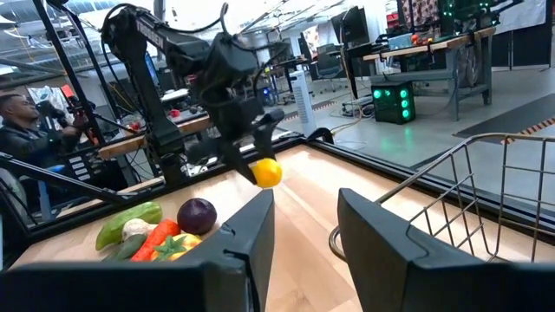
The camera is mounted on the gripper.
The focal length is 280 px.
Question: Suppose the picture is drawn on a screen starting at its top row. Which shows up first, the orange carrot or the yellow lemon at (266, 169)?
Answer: The yellow lemon

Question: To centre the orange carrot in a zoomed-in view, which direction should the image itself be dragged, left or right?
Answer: Right

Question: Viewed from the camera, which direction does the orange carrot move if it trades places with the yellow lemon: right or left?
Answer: Right

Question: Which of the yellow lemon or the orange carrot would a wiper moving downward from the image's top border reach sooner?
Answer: The yellow lemon

